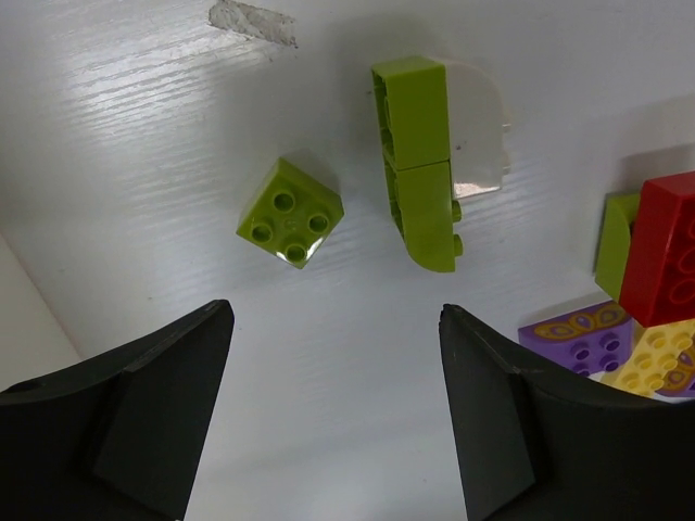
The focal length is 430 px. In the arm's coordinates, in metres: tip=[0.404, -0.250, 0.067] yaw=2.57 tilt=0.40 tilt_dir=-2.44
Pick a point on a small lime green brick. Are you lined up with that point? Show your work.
Small lime green brick: at (293, 212)
Going straight down, the gripper lands at: (320, 244)
Error right in the image ≈ -0.011 m
Error up in the image ≈ 0.025 m
Image right, in the arm's axes = (cos(yaw), sin(yaw)) = (cos(2.57), sin(2.57)) = (-0.841, 0.541)
Image up, in the arm's axes = (-sin(yaw), cos(yaw)) = (-0.541, -0.841)
Move = error right · image right + error up · image up = -0.011 · (-0.841, 0.541) + 0.025 · (-0.541, -0.841) = (-0.004, -0.027) m
New position = tip + move = (0.404, -0.250) + (-0.004, -0.027) = (0.400, -0.277) m
Length of the move = √((-0.004)² + (-0.027)²) = 0.027 m
Lined up (within 0.02 m)? 0.027 ≥ 0.02, so no
